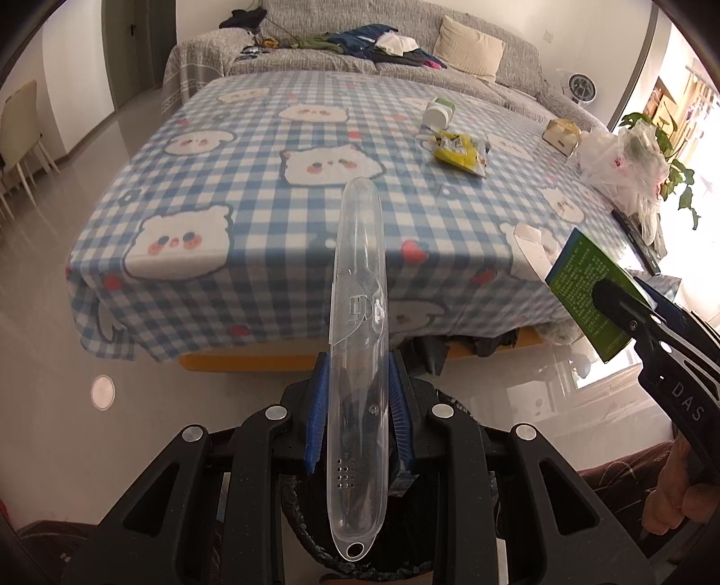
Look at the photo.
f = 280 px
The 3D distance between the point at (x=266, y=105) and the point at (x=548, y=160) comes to 53.2 centimetres.
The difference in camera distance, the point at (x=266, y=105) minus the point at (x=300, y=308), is 9.5 centimetres.
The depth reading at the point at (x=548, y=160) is 41.0 centimetres.
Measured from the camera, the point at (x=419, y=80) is 89.3 centimetres away.
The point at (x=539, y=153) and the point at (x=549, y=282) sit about 45.5 centimetres from each other.
